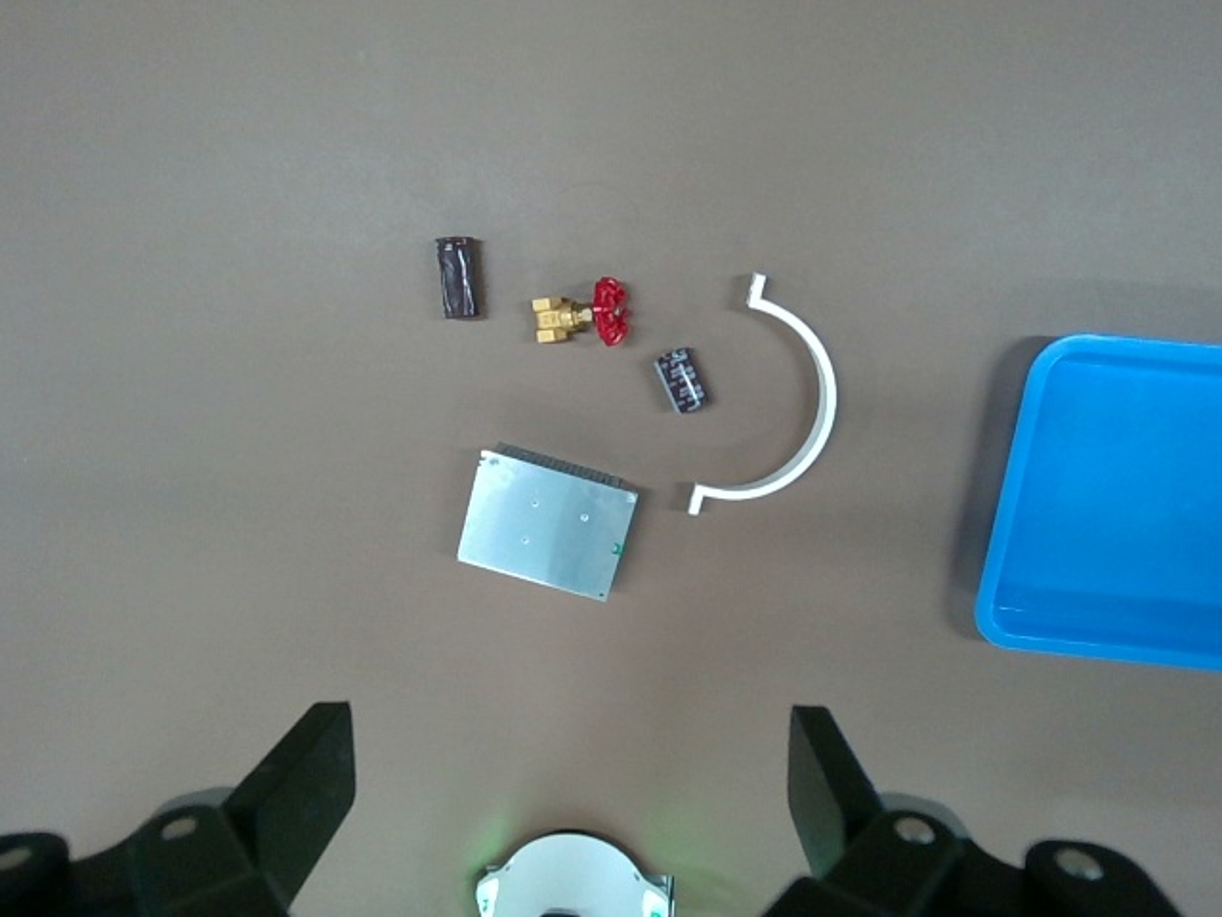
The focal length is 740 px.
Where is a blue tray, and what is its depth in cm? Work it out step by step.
Pixel: (1104, 549)
Endpoints: (1097, 655), (1124, 339)
Span in pixels = √((1124 - 1097)² + (655 - 339)²) = 317 px
True span ≈ 26.3 cm
Distance from the camera = focal length · true span / span in pixels = 740 · 26.3 / 317 = 61.4 cm
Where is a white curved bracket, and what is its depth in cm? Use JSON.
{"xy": [745, 491], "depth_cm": 60.2}
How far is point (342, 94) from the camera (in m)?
0.57
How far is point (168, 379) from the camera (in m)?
0.63
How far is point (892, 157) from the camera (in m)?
0.56
